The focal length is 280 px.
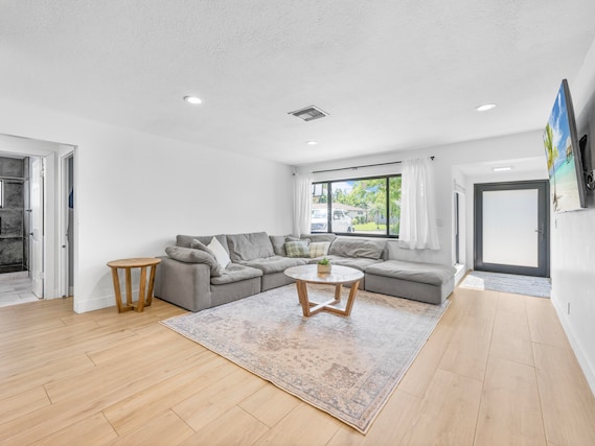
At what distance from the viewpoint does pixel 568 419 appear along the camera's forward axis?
5.56ft

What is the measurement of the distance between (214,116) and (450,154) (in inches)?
148

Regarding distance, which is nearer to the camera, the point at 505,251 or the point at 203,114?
the point at 203,114

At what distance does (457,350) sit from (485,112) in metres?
2.62

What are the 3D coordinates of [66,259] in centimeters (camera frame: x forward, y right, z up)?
(405, -343, -54)

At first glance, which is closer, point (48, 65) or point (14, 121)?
point (48, 65)

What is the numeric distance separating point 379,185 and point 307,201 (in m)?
1.59

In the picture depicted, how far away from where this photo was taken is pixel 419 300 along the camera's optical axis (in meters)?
3.89

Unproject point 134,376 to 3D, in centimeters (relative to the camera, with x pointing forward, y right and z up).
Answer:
(209, -124, -117)

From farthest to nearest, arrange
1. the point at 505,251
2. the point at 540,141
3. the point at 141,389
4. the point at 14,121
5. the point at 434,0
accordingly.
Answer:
1. the point at 505,251
2. the point at 540,141
3. the point at 14,121
4. the point at 141,389
5. the point at 434,0

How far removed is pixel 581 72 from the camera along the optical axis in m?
2.27

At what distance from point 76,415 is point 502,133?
17.9 feet

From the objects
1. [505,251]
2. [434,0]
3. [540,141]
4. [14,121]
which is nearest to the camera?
[434,0]

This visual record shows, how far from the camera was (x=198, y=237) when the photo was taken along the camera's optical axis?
4.45m

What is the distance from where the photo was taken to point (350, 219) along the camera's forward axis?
6045mm

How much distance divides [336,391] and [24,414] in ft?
6.41

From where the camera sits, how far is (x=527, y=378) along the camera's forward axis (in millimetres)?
2117

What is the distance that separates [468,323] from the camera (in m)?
3.18

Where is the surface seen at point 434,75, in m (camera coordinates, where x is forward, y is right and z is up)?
(2.39, 1.17, 1.26)

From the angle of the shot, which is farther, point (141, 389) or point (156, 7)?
point (141, 389)

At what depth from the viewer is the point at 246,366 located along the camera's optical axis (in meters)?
2.23

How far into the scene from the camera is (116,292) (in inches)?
134

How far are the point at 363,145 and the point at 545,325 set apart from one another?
11.0ft
